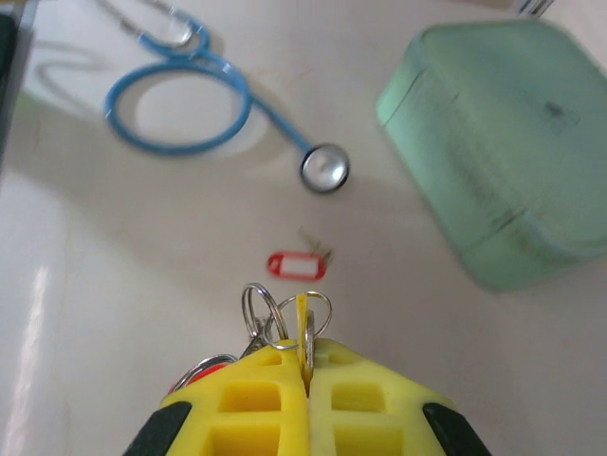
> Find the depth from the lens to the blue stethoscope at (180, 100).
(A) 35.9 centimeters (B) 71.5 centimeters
(A)
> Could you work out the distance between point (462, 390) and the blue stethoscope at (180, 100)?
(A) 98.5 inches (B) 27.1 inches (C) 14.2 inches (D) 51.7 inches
(C)
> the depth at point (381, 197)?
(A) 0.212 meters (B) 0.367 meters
(B)
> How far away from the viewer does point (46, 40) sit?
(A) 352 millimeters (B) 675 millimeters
(A)
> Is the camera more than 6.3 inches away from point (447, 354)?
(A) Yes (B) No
(A)
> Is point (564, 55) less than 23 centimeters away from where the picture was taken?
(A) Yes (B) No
(B)
